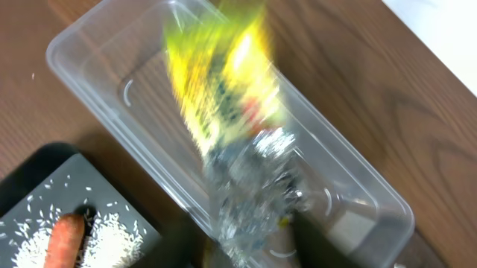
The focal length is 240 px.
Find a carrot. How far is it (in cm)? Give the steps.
Position in the image: (68, 229)
Edges: (51, 238), (79, 246)
Size in pixels = √((79 - 51)² + (246 - 238)²) = 29 px
Real size ≈ 2.7 cm
Depth = focal length × real size / size in pixels = 240 × 2.7 / 29 = 22.3 cm
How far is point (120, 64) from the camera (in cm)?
27.8
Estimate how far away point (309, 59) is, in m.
0.32
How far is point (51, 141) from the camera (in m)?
0.27
